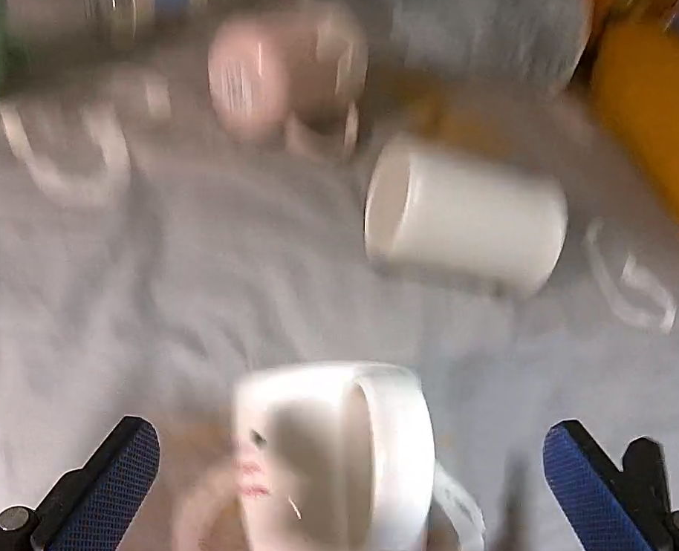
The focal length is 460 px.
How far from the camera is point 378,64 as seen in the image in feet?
1.437

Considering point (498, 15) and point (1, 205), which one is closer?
point (1, 205)

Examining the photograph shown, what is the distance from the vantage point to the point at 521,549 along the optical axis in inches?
8.13

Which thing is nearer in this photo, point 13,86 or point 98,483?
point 98,483

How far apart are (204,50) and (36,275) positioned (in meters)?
0.256

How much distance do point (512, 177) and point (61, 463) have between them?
296mm

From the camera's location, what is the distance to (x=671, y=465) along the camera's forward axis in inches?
11.05

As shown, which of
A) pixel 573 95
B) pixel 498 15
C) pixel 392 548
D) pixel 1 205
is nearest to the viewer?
pixel 392 548

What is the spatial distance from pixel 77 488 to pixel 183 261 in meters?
0.173

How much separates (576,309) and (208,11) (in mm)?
416

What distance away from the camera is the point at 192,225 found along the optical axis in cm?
25.2

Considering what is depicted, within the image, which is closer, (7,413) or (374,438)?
(374,438)

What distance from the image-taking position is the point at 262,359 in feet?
0.723

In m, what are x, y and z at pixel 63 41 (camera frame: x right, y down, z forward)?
(-0.235, -0.201, 0.299)

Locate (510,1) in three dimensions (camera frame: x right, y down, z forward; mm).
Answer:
(244, -397, 541)

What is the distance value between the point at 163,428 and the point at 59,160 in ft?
0.578

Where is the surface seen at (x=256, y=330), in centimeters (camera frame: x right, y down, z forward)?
(-4.2, 2.8, 22.9)

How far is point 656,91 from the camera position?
588 millimetres

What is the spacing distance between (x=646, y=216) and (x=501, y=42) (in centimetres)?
31.1

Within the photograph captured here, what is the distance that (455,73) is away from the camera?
49.7cm

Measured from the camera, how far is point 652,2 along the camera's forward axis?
861 mm

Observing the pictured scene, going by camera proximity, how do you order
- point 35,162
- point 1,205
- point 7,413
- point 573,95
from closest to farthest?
1. point 7,413
2. point 1,205
3. point 35,162
4. point 573,95

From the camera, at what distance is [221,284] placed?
0.776 ft
